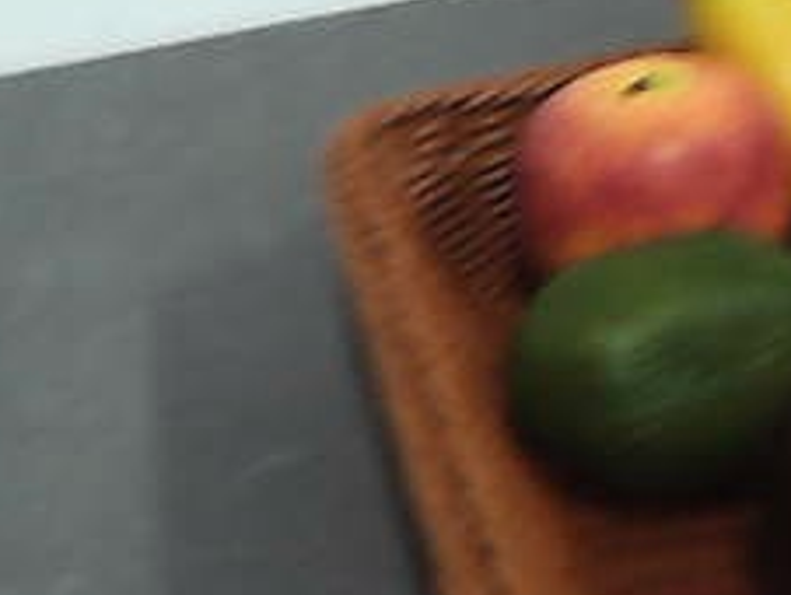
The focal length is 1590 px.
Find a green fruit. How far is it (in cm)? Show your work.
Position in the image: (659, 358)
Opposite edges: (566, 466), (763, 243)
Apparent size = √((763 − 566)² + (466 − 243)²) = 298 px
Real size ≈ 6.5 cm
Depth = focal length × real size ÷ apparent size = 1590 × 6.5 ÷ 298 = 34.7 cm
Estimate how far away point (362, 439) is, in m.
0.421
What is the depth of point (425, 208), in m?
0.449
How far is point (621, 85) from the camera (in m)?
0.396
